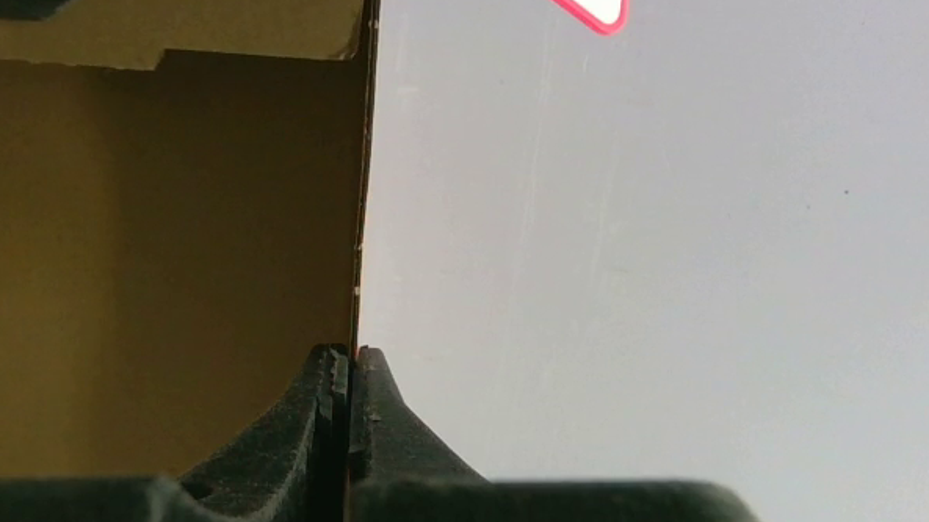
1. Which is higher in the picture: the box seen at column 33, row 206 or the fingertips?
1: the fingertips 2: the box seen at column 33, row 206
2
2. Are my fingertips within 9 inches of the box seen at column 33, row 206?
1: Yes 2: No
1
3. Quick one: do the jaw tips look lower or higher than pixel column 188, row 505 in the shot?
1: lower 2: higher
2
